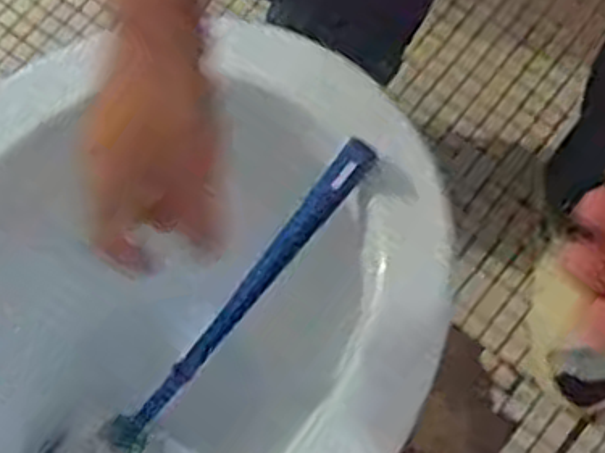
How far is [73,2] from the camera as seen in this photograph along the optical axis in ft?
3.884

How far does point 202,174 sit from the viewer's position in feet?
1.533

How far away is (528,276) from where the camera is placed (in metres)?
1.041

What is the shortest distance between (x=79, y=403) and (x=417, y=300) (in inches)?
11.76

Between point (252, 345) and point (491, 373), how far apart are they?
12.53 inches

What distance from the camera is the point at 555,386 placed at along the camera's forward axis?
1.007 m

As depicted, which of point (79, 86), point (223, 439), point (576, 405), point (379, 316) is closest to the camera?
point (379, 316)

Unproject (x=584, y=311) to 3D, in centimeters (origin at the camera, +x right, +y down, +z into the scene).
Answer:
(26.4, 8.0, 101.0)

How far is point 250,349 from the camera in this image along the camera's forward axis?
785mm

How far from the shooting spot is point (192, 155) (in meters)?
0.464

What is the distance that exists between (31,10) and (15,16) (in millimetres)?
20

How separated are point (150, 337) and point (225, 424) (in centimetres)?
10.0

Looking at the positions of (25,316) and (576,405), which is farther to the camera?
(576,405)

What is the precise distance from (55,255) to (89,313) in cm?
5.2

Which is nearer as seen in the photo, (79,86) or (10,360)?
(79,86)

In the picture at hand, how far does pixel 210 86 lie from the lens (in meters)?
0.450

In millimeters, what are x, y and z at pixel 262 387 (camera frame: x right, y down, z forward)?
(-29, 117, 773)

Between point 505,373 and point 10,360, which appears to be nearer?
point 10,360

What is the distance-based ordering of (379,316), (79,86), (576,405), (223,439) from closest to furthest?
(379,316) < (79,86) < (223,439) < (576,405)

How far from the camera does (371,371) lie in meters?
0.609

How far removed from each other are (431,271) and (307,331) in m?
0.182

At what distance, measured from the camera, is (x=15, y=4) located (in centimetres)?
119.7

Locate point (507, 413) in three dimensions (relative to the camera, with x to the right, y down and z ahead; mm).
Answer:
(192, 175, 1004)
